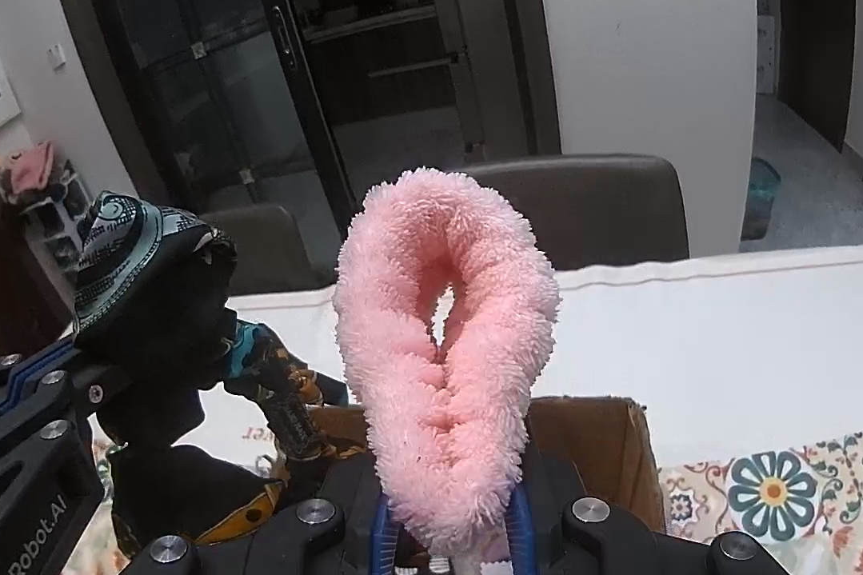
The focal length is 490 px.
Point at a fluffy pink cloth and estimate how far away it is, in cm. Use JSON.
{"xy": [451, 345], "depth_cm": 10.7}
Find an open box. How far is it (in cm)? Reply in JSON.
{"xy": [603, 433], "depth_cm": 31.3}
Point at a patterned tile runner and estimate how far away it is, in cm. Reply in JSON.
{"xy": [843, 505], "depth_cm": 30.5}
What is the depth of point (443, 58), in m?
3.135
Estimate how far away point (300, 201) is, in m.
1.772
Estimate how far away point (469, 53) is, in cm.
144.2
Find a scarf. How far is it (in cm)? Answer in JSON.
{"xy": [147, 257], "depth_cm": 11.7}
